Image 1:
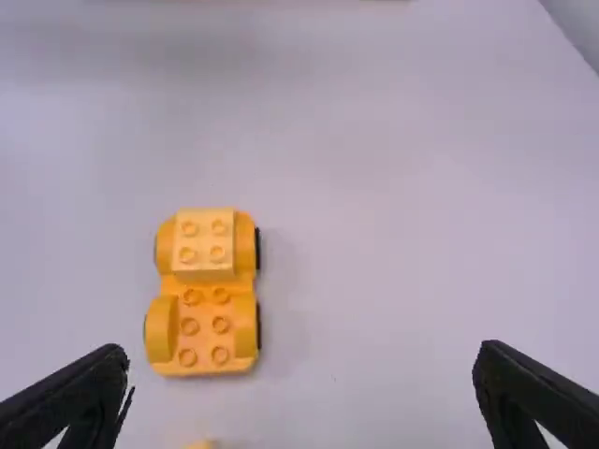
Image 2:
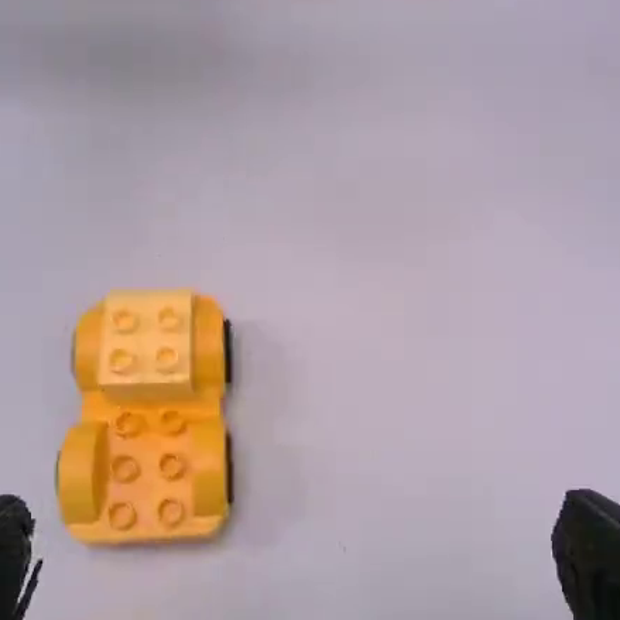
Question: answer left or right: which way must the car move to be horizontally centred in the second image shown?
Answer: Right.

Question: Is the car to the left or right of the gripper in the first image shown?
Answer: Left.

